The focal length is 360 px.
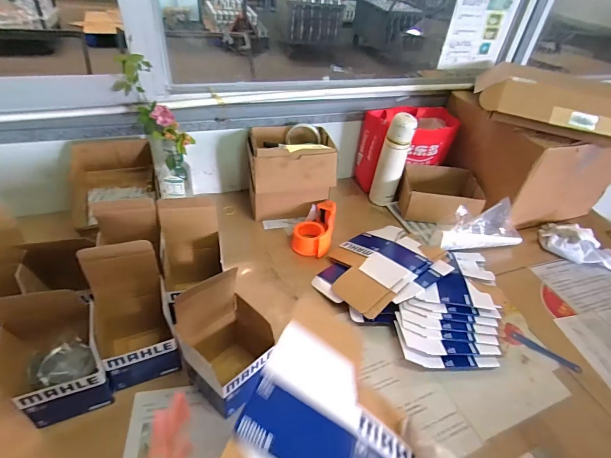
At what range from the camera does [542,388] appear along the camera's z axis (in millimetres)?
599

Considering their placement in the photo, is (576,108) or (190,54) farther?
(190,54)

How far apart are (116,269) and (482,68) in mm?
1012

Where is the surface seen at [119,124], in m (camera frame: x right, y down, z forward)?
(-0.393, -0.223, 0.768)

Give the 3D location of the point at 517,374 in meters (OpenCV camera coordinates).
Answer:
(0.377, 0.258, 0.619)

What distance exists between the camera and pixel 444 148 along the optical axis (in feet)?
3.120

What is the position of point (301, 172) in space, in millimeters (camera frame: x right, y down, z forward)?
(-9, -129, 806)

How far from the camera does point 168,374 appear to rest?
0.578m

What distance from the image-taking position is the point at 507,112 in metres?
0.778

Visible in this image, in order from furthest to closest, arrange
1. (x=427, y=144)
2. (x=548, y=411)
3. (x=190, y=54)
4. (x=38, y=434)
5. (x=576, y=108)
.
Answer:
1. (x=190, y=54)
2. (x=427, y=144)
3. (x=576, y=108)
4. (x=548, y=411)
5. (x=38, y=434)

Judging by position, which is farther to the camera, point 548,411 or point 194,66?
point 194,66

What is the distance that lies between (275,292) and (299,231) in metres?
0.152

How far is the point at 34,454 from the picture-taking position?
1.572 ft

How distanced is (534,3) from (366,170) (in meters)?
0.575

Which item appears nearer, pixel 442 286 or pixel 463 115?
pixel 442 286

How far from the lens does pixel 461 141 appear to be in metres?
1.003

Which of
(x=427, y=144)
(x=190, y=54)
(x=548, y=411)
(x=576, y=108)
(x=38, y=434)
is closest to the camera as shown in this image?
(x=38, y=434)

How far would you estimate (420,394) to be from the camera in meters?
0.582

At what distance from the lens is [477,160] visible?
3.136 ft

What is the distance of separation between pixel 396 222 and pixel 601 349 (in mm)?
483

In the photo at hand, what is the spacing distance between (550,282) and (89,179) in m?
1.053

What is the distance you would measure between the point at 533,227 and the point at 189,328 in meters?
0.880

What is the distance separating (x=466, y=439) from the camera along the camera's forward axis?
1.749 ft
